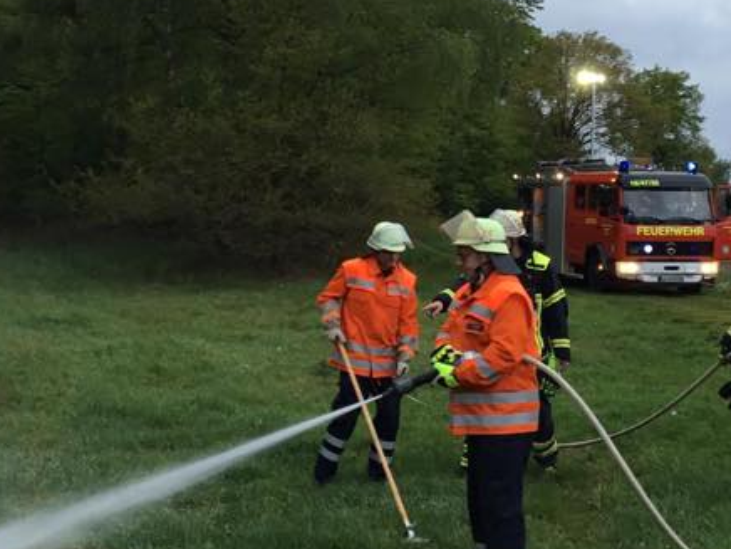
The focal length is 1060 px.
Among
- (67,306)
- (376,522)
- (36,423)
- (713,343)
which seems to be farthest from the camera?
(67,306)

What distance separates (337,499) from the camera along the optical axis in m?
7.21

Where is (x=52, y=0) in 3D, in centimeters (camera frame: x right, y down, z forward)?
(-681, -599, 2335)

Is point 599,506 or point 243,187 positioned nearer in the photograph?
point 599,506

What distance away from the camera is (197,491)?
7498mm

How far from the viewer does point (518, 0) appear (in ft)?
91.2

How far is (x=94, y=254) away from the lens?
2429cm

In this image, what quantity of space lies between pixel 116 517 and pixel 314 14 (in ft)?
56.9

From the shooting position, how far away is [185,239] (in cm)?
2326

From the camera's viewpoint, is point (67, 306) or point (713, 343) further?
point (67, 306)

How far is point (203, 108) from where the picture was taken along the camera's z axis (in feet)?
72.9

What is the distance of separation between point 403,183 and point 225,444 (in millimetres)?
15484

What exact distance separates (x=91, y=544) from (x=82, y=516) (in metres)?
0.59

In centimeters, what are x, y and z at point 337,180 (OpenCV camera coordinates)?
(-56, -197, 2218)

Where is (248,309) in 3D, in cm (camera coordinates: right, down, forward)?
(-196, 58, 1833)

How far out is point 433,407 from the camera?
1036 cm

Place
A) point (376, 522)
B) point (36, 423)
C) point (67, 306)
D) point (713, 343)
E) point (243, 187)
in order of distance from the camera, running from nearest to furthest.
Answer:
point (376, 522)
point (36, 423)
point (713, 343)
point (67, 306)
point (243, 187)

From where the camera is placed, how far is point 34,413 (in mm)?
9875

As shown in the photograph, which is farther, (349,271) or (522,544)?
(349,271)

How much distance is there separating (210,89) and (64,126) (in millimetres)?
5102

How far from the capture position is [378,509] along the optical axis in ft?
22.8

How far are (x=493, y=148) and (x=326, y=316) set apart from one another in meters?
30.9

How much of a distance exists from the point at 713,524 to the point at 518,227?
243 cm
